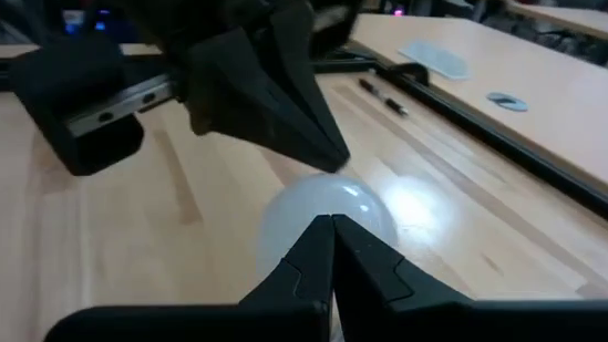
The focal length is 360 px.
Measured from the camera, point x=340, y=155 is 16 cm away.
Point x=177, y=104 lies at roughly 50 cm from the camera.
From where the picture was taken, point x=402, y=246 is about 33 cm away.
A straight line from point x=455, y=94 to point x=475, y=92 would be 6 cm long.
